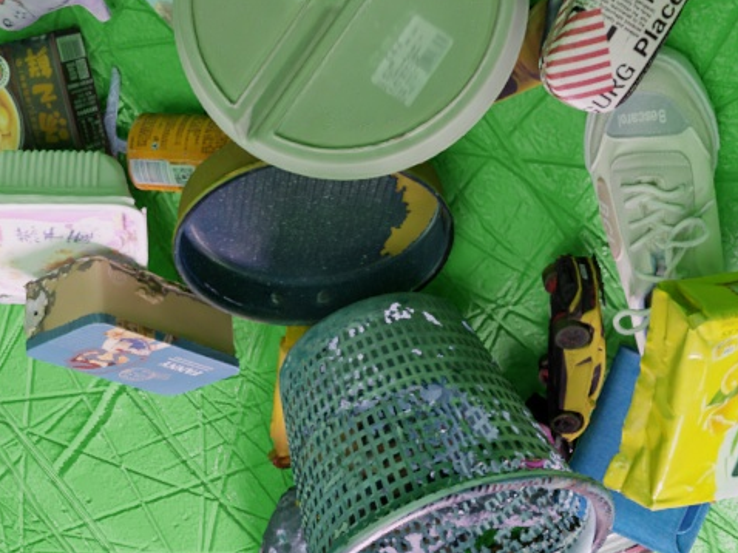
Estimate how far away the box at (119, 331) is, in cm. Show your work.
Endpoints: (25, 304), (239, 365)
True size ≈ 17.4 cm
Size in the image = √((239 − 25)² + (365 − 304)²) = 223 px
Focal length ≈ 1420 px
Distance from the camera = focal length × true size / size in the image = 1420 × 17.4 / 223 = 110.8 cm
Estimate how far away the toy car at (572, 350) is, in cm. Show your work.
Endpoints: (571, 254), (570, 447)
True size ≈ 13.7 cm
Size in the image = √((571 − 570)² + (447 − 254)²) = 193 px
Distance from the camera = focal length × true size / size in the image = 1420 × 13.7 / 193 = 100.8 cm
